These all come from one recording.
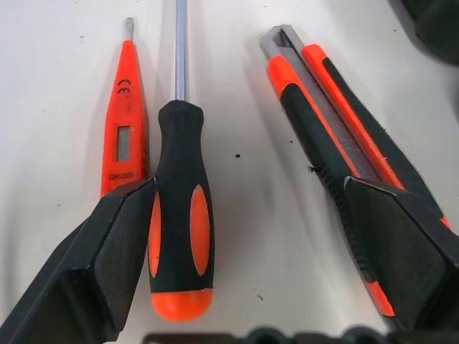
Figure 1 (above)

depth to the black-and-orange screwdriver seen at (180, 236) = 9.2 centimetres.
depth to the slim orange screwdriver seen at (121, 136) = 11.0 centimetres.
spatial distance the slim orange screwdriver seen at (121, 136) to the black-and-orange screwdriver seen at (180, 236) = 4.7 centimetres.
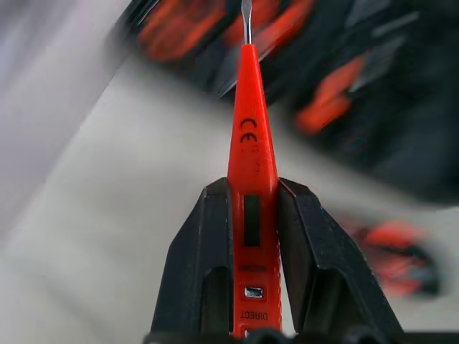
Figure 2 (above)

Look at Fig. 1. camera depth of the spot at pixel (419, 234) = 6.4 centimetres.
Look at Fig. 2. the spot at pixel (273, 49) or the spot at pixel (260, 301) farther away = The spot at pixel (273, 49).
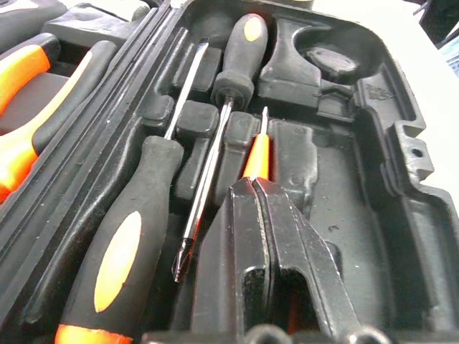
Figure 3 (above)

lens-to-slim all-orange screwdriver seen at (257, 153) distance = 12.0 centimetres.
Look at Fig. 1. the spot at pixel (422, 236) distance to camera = 6.3 centimetres.
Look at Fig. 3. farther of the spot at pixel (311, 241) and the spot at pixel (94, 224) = The spot at pixel (94, 224).
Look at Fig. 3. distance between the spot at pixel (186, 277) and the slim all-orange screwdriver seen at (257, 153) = 5.6 centimetres.
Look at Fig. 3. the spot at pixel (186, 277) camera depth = 9.5 centimetres.
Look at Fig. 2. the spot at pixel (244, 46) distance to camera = 9.9 centimetres.
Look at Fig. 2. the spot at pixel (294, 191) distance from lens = 8.3 centimetres.
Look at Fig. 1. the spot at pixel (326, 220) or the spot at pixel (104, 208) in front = The spot at pixel (104, 208).
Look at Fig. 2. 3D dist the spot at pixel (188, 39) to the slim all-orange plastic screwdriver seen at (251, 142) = 15.0 centimetres.
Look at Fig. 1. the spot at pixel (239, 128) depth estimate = 12.4 centimetres.
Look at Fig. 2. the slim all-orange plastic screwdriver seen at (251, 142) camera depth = 9.0 centimetres.
